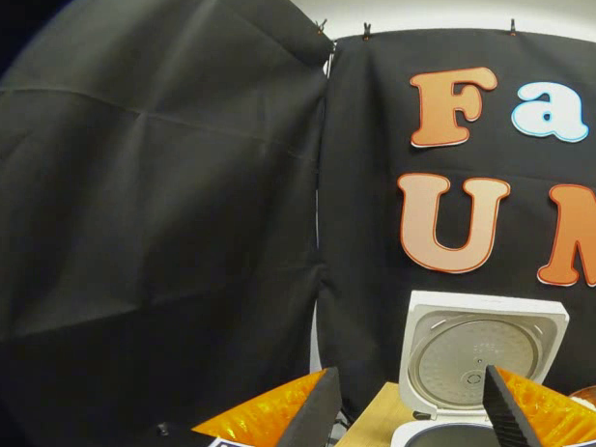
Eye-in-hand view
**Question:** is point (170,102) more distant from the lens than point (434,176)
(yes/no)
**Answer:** No

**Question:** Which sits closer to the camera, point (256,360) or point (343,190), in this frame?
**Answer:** Point (256,360)

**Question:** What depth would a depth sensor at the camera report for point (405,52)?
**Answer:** About 91.7 centimeters

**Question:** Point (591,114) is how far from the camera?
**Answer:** About 54.4 centimeters

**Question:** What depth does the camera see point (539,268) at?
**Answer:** About 62.6 centimeters

